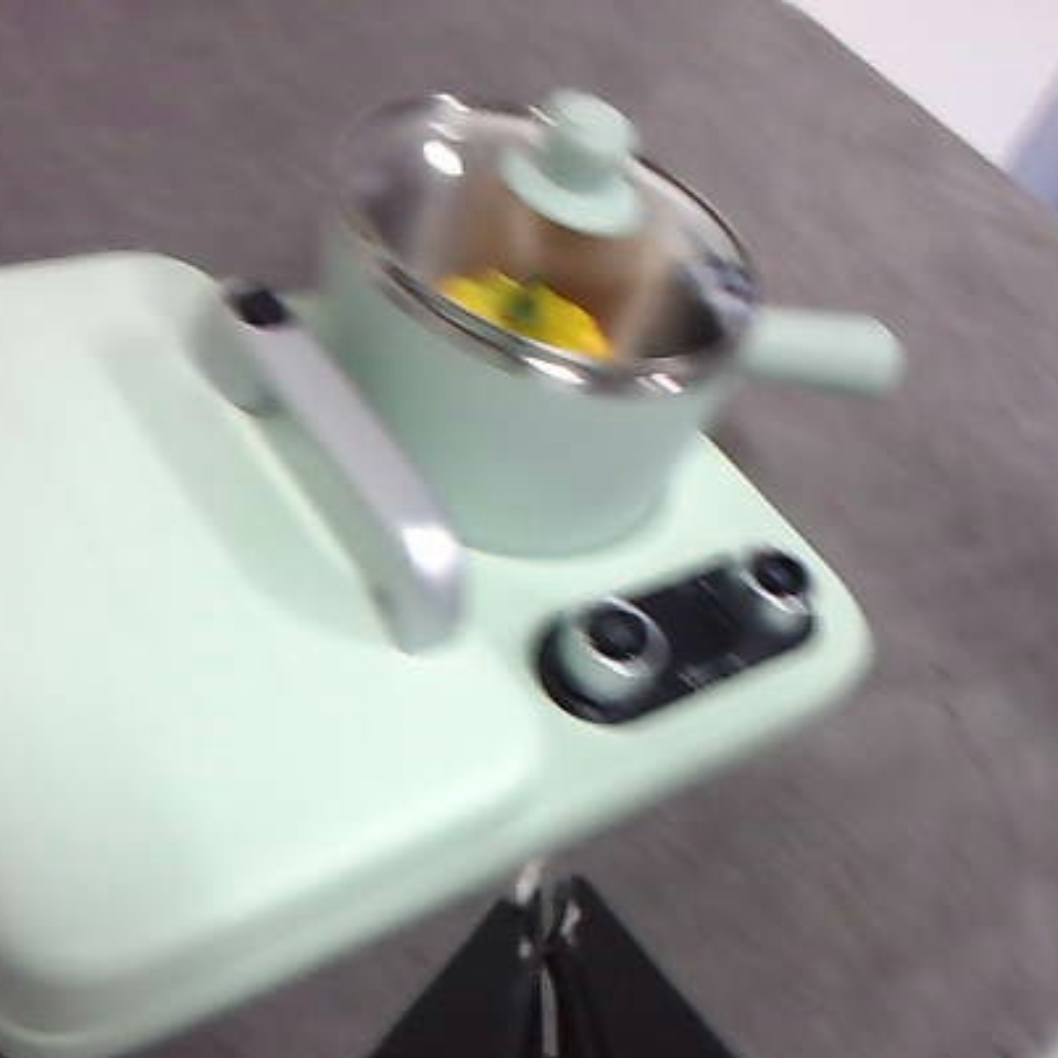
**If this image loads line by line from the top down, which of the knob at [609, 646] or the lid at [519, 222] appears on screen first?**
the lid

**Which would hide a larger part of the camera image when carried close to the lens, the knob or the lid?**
the lid

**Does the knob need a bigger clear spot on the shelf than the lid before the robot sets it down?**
no

